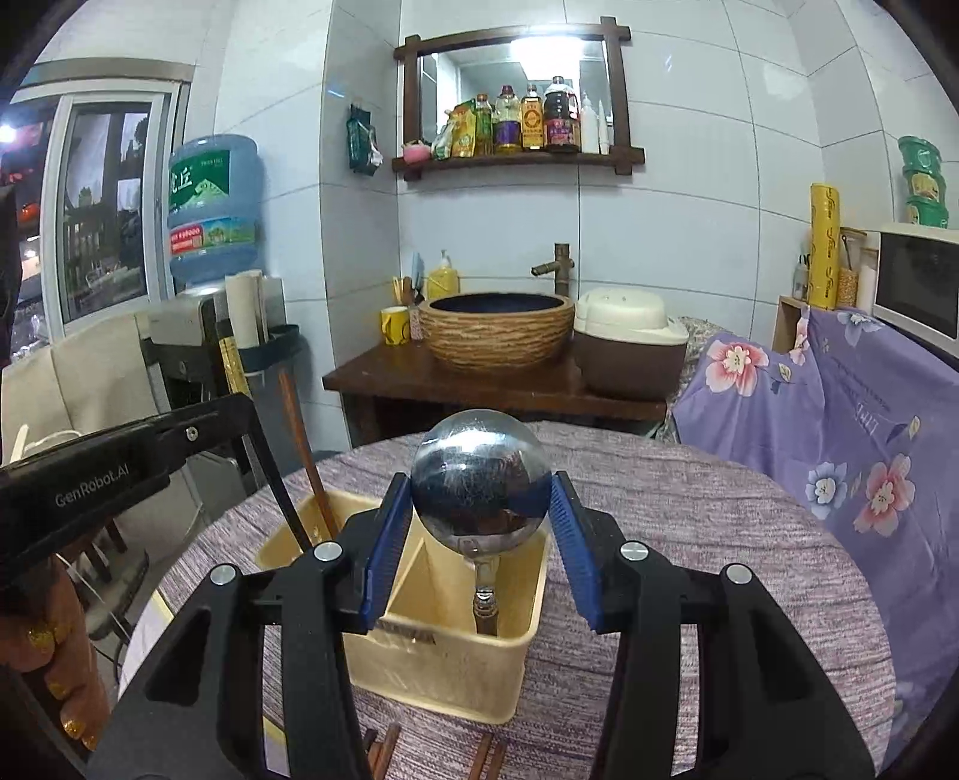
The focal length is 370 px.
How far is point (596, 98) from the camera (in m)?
0.822
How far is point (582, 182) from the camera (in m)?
0.941
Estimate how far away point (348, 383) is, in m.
0.841
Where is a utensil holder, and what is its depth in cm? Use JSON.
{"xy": [444, 666], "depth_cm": 14.1}
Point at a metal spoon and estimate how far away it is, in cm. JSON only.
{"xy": [480, 489], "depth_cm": 11.1}
